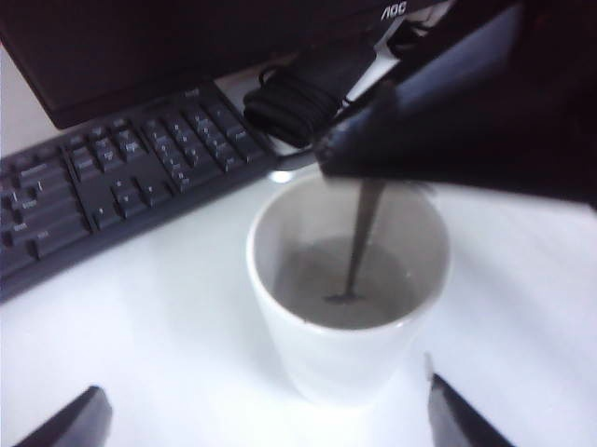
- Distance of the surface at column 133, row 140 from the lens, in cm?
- Measured from the camera, the surface at column 133, row 140 is 36.4 cm away.
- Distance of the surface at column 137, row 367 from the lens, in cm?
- Measured from the camera, the surface at column 137, row 367 is 27.2 cm away.
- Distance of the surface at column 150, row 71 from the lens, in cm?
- Measured from the camera, the surface at column 150, row 71 is 29.3 cm away.
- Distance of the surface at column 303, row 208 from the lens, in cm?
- Measured from the camera, the surface at column 303, row 208 is 20.3 cm away.
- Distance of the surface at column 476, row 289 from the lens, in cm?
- Measured from the camera, the surface at column 476, row 289 is 29.6 cm away.
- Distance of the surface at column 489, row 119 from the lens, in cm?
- Measured from the camera, the surface at column 489, row 119 is 11.5 cm away.
